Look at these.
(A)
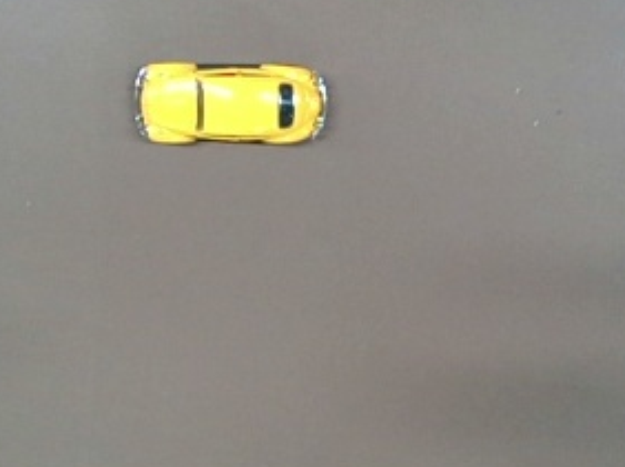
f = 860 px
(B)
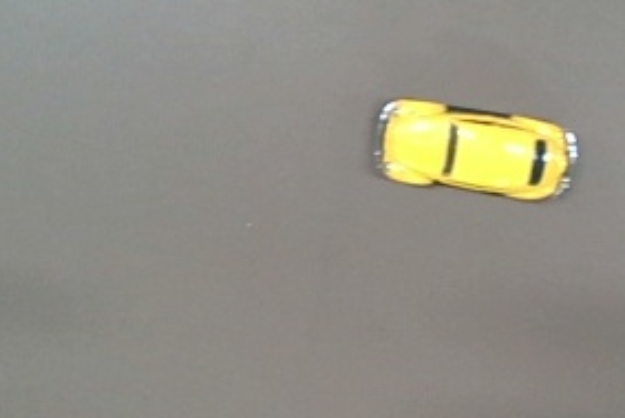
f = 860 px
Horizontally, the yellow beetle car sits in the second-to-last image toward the left.
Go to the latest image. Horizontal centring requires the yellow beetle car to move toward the left.
